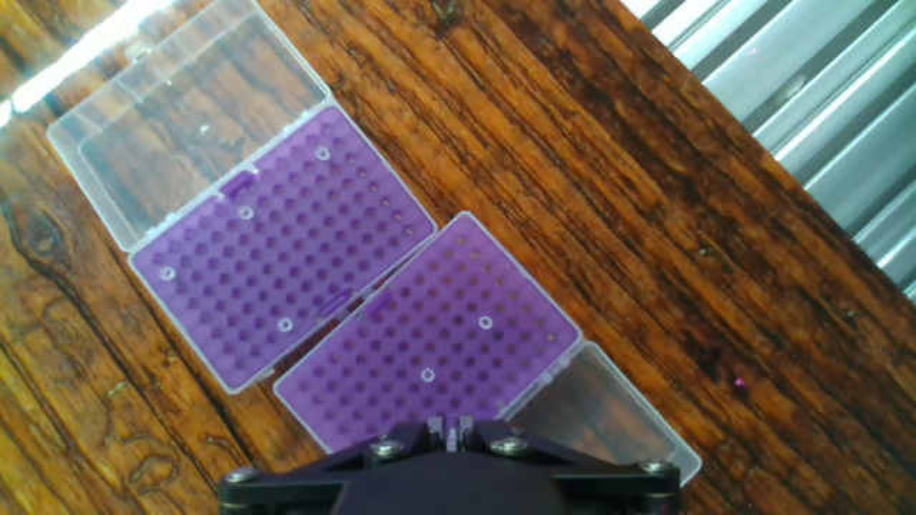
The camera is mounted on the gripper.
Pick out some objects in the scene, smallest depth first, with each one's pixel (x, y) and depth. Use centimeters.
- purple pipette tip box: [463, 328]; 29.5 cm
- purple pipette tip box: [259, 265]; 29.7 cm

